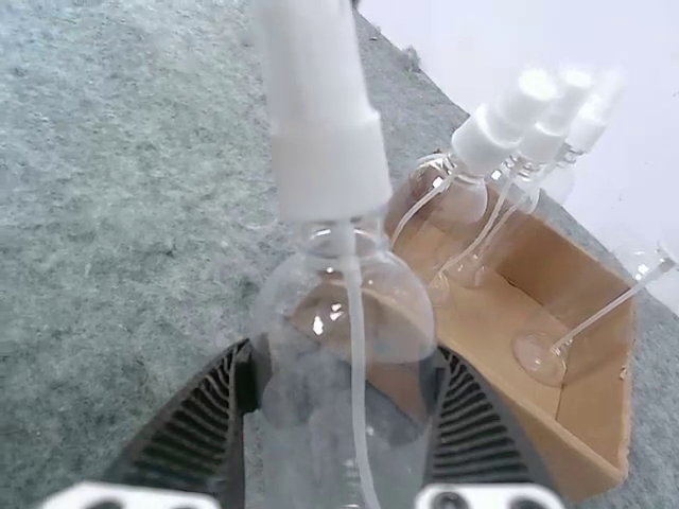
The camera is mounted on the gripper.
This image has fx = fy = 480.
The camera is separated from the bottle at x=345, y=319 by 11 cm.
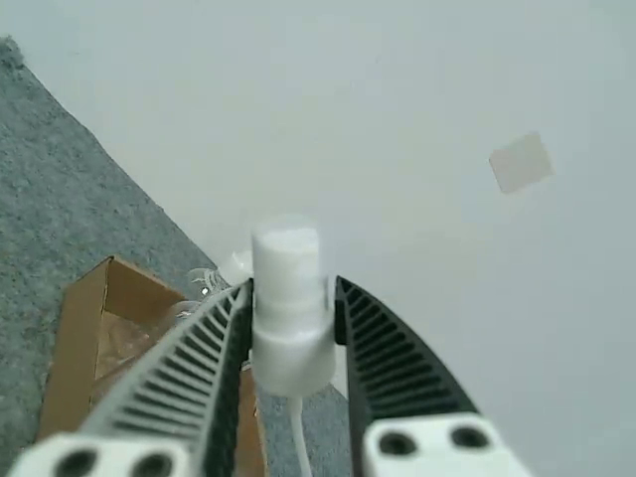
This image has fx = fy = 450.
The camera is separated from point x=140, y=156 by 51 cm.
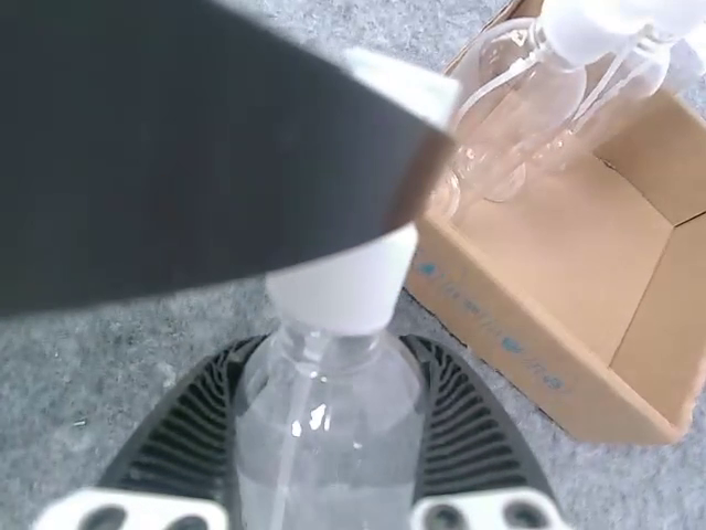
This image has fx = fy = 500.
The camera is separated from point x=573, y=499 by 23 cm.
